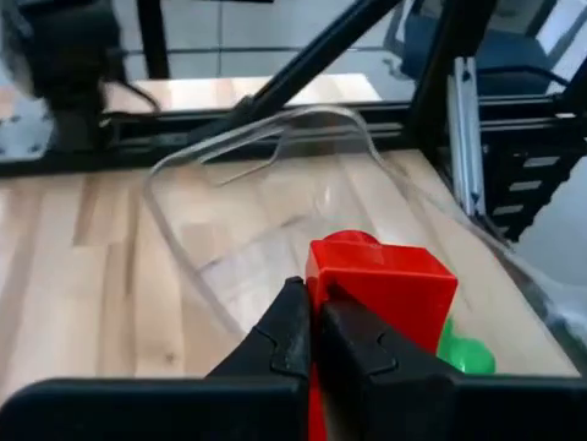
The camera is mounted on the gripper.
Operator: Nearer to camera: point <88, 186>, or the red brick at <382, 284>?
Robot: red brick at <382, 284>
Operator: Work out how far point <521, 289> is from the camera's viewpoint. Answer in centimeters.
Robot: 33.7
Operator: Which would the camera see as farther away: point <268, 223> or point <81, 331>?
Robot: point <268, 223>
